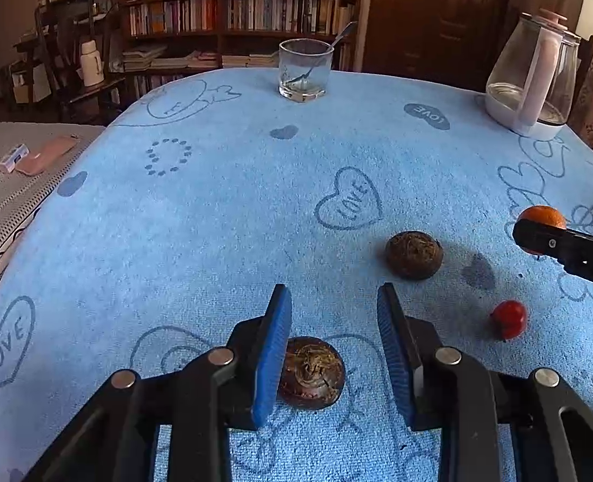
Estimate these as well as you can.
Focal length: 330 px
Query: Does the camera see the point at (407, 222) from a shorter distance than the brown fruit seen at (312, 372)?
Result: no
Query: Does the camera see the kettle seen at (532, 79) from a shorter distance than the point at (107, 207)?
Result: no
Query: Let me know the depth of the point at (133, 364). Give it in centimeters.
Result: ~17.3 cm
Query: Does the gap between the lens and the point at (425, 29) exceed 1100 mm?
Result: yes
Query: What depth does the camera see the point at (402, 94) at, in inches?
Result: ~18.3 in
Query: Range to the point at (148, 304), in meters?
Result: ~0.203 m
